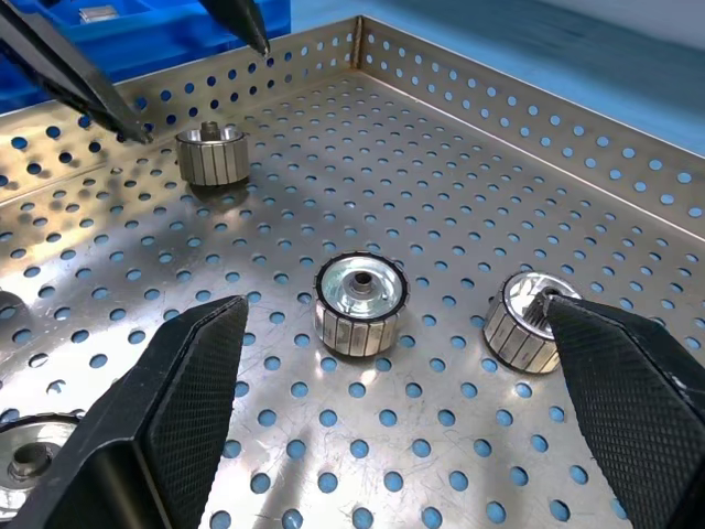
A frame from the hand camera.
Say the depth of the spot at column 389, row 282. In inches, please.
6.6 inches
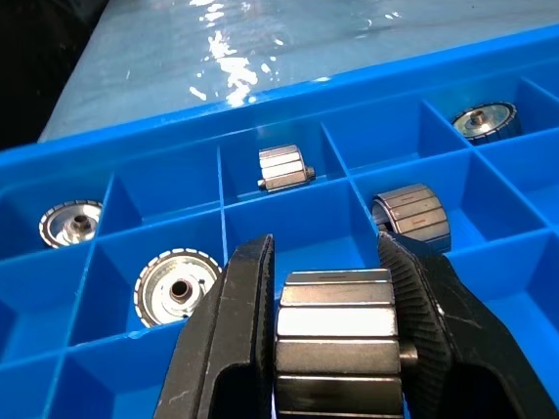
Say the depth of the spot at column 465, row 203. In inches, please.
7.0 inches
